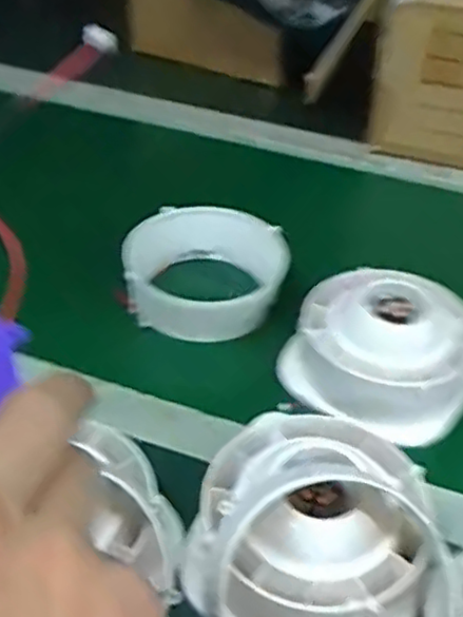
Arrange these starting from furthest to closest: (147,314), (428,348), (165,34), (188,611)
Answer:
(165,34) > (147,314) > (428,348) > (188,611)

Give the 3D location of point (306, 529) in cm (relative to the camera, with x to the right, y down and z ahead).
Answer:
(4.1, 12.1, 39.0)

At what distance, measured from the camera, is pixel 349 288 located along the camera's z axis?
1.803 ft

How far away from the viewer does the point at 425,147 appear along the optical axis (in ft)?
2.589

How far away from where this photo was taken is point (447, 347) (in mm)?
525

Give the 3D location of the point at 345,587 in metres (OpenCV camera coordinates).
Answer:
(0.060, 0.147, 0.373)

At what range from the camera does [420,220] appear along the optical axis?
32.89 inches

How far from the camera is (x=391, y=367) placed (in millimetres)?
526

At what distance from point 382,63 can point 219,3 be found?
321mm

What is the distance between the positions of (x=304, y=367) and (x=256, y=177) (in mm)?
303

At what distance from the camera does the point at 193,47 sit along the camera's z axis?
103.6 centimetres

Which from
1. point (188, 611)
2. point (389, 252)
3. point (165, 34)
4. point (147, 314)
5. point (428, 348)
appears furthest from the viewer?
point (165, 34)

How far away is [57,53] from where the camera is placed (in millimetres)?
1473

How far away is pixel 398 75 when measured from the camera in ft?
2.464

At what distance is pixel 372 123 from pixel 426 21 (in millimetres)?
140

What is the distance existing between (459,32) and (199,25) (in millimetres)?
437

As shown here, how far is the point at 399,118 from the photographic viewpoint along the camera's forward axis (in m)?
0.782

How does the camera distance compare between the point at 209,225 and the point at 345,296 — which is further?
the point at 209,225

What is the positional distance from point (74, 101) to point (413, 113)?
1.359 feet

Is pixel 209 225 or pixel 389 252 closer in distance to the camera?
pixel 209 225

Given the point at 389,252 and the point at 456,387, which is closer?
the point at 456,387

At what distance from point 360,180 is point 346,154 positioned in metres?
0.045

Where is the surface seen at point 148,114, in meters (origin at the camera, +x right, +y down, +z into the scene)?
(-0.102, -0.238, 0.902)
